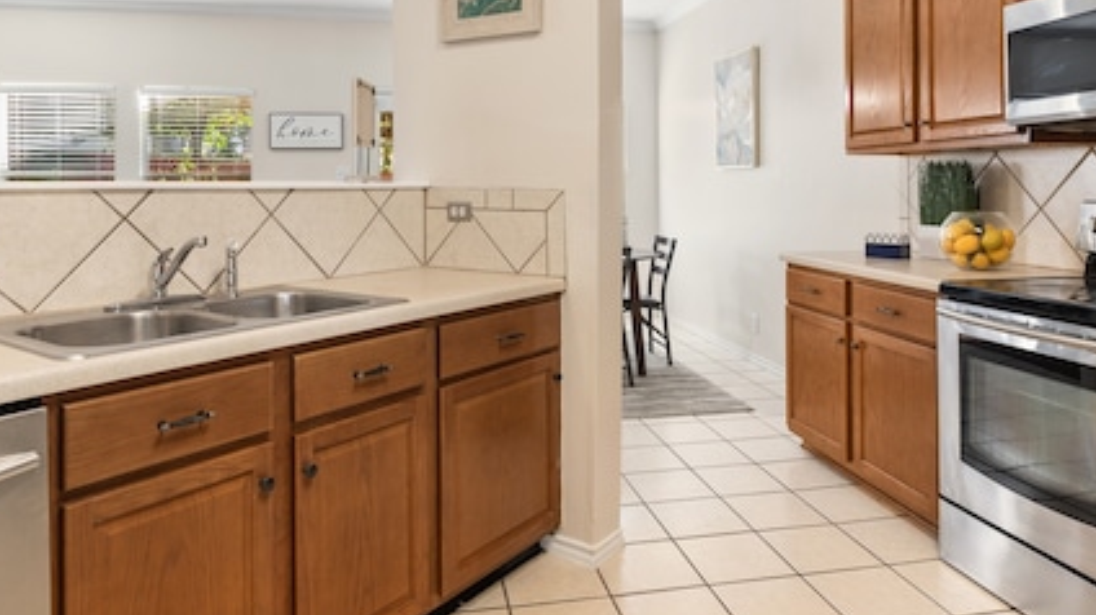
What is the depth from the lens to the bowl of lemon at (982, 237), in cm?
277.9
